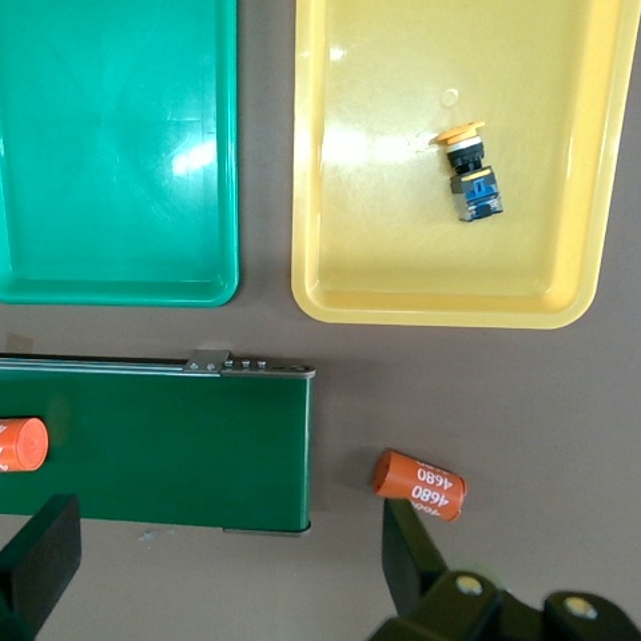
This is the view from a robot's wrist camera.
remaining stroke from the fingertips to the green tray near (95,287) (m) = 0.347
the yellow tray near (441,311) left-right relation to gripper = right
sideways move to the green tray near (95,287) (m; use signs: + is right) = -0.156
Fingers up or down in cam image for the green tray near (95,287) = up
the yellow tray near (441,311) z distance from camera (m) = 0.464
